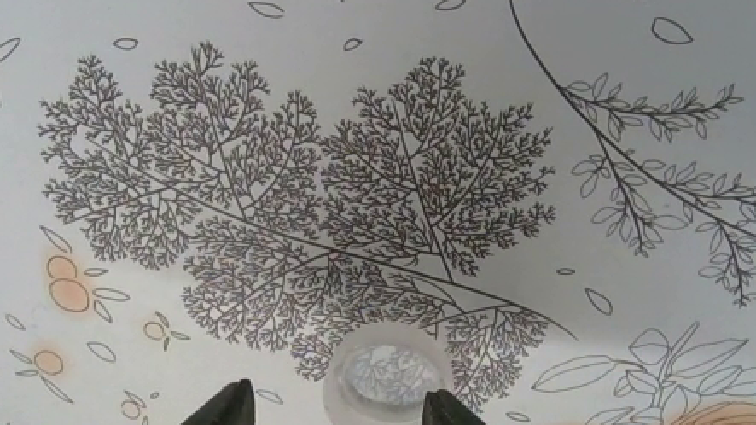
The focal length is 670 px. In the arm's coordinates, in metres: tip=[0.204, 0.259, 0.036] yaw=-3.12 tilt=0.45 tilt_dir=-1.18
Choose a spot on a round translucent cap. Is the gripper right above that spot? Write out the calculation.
Round translucent cap: at (386, 379)
Where the gripper would land: (356, 345)
Offset right in the picture ~ 0.009 m
Offset up in the picture ~ -0.010 m
Picture right, in the arm's axes = (cos(yaw), sin(yaw)) = (cos(-3.12), sin(-3.12)) = (-1.000, -0.022)
Picture up, in the arm's axes = (-sin(yaw), cos(yaw)) = (0.022, -1.000)
Move = offset right * picture right + offset up * picture up = 0.009 * (-1.000, -0.022) + (-0.010) * (0.022, -1.000) = (-0.009, 0.010) m
New position = tip + move = (0.204, 0.259) + (-0.009, 0.010) = (0.195, 0.269) m
Distance to move = sqrt((-0.009)**2 + 0.010**2) = 0.013 m
Lined up (within 0.02 m)? 0.013 < 0.02, so yes
